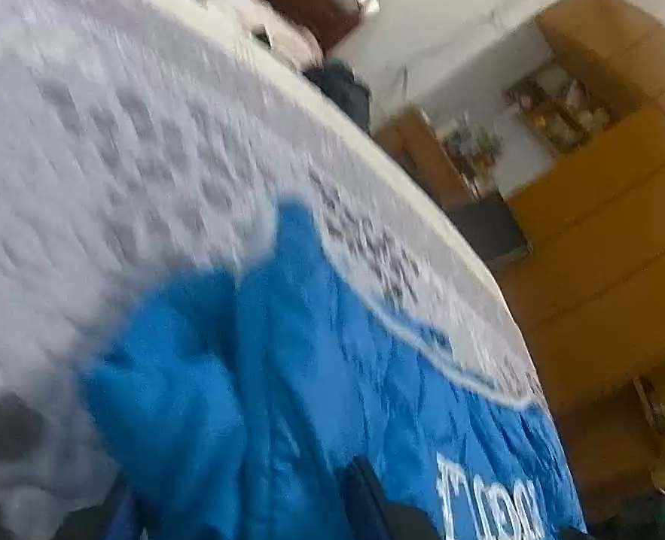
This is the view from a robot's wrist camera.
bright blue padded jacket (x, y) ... (319,388)
